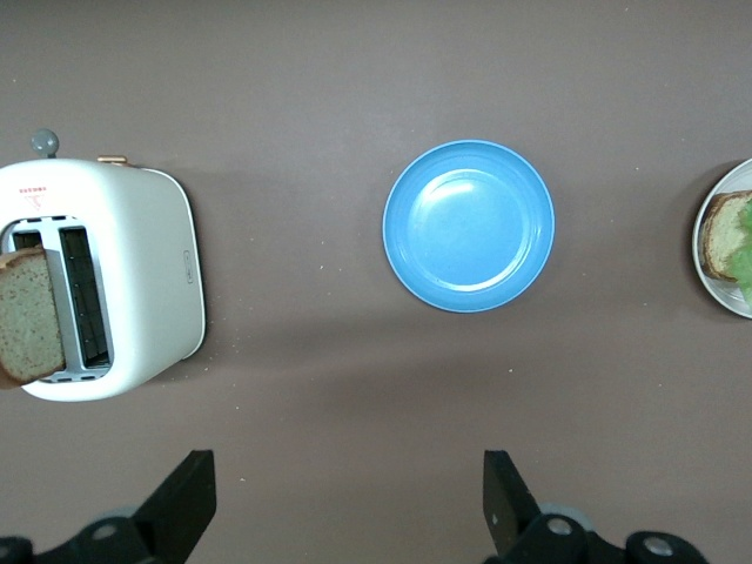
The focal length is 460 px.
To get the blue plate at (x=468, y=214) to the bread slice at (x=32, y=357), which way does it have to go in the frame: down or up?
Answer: Down.
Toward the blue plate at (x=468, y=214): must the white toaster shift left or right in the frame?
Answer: Right.
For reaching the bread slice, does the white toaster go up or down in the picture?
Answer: Down.
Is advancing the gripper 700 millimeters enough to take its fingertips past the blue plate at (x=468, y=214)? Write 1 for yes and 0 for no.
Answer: 1
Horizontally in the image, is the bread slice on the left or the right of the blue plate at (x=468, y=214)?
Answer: Left.
